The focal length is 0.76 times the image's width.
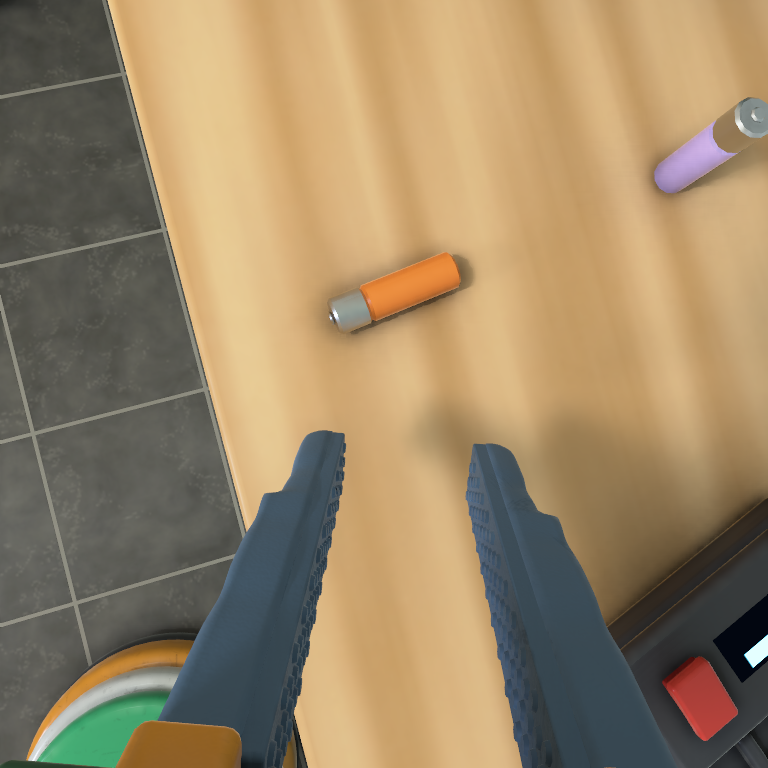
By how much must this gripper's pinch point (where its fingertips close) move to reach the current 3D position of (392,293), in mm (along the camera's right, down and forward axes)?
(-3, -55, 47)

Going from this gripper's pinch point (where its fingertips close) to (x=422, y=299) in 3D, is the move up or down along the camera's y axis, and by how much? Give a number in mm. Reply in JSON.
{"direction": "up", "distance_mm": 54}

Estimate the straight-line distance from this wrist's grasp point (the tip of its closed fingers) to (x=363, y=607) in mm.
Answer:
80

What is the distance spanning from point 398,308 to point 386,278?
0.012m

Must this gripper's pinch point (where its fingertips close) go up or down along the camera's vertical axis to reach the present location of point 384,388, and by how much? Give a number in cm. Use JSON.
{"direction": "up", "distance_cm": 2.1}

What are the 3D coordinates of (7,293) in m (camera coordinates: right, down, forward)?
(-0.666, -0.160, 1.049)

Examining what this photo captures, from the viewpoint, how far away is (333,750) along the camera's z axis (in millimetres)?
213

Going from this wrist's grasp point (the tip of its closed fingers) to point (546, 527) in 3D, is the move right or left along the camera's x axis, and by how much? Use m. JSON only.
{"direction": "right", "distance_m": 0.027}

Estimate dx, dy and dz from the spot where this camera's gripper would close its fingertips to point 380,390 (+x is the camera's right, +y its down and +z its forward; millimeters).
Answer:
(-8, -20, 58)

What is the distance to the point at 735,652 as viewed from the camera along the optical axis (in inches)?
8.08

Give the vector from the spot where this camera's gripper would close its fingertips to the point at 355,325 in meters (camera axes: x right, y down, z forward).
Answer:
(-0.017, -0.044, 0.048)

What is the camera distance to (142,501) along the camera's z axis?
104.9 cm

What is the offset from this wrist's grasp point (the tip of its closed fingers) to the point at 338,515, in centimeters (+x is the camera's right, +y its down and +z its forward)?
(-2.3, 2.6, 5.3)

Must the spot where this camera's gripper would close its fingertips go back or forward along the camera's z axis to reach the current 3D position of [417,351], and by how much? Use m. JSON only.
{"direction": "forward", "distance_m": 0.060}

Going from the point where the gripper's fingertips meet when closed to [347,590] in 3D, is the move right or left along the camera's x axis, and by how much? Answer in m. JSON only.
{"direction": "left", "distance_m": 0.020}

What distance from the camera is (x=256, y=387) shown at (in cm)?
21.9

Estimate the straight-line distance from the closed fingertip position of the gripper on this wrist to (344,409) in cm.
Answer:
6.1

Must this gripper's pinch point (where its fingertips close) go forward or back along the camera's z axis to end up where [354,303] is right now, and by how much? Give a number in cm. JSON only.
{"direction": "forward", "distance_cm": 4.5}

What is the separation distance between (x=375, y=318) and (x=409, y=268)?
0.073ft

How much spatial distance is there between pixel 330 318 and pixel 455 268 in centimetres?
4.9
